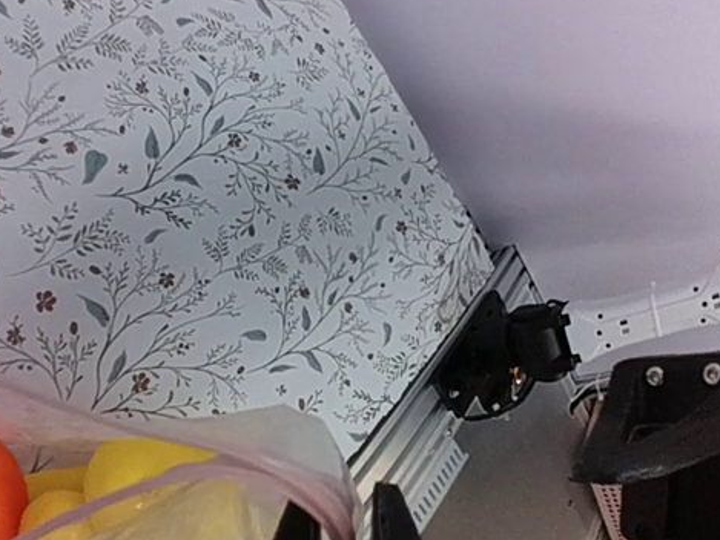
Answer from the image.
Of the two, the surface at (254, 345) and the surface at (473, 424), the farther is the surface at (473, 424).
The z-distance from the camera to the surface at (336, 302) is 53.4 cm.
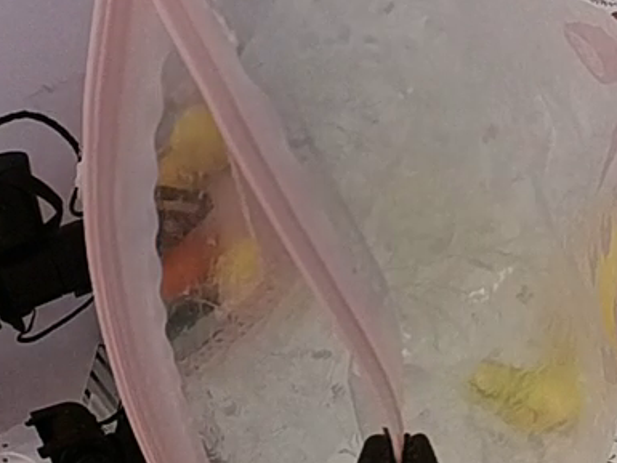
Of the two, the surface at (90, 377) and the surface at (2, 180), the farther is the surface at (90, 377).
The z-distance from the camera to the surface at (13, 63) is 55.8 cm.
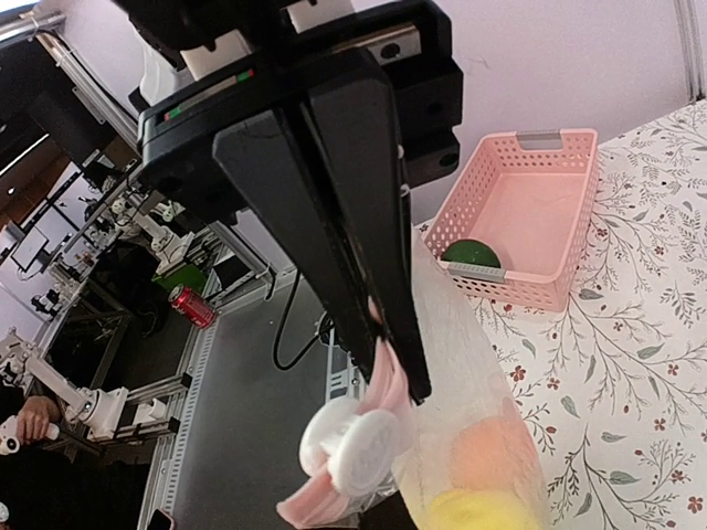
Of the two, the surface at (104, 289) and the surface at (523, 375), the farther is the surface at (104, 289).
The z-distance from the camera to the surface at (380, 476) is 6.6 cm.
